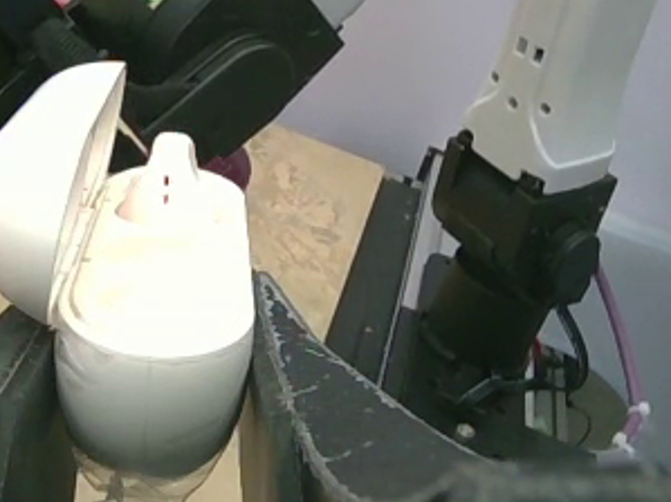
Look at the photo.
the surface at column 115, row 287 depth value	4.1 inches.
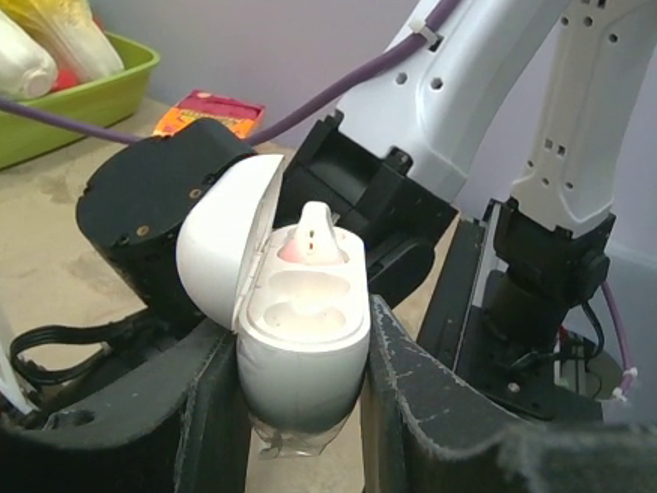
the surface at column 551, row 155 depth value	16.2 inches.
